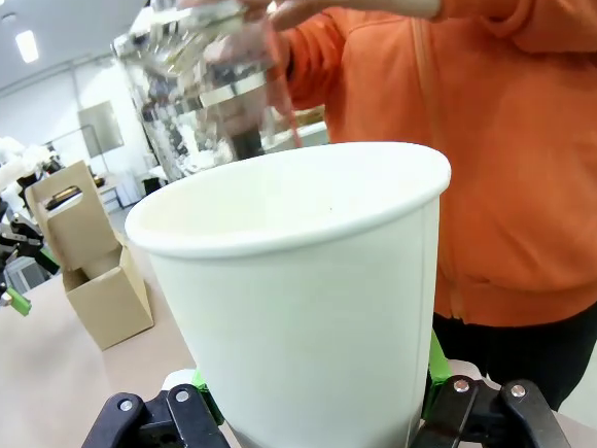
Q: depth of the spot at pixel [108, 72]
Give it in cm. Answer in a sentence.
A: The depth of the spot at pixel [108, 72] is 544.6 centimeters.
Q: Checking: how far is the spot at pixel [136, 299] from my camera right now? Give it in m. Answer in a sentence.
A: Measured from the camera, the spot at pixel [136, 299] is 0.425 meters away.
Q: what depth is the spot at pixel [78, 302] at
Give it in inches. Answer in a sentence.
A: Relative to the camera, the spot at pixel [78, 302] sits at a depth of 15.2 inches.
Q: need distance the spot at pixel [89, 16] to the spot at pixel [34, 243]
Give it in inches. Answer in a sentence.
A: As the crow flies, the spot at pixel [89, 16] to the spot at pixel [34, 243] is 171.3 inches.
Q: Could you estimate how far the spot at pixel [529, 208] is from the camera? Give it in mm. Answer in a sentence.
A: Along the camera's viewing axis, the spot at pixel [529, 208] is 254 millimeters out.
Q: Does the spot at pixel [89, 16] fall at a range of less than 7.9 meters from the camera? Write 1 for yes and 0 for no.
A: 1
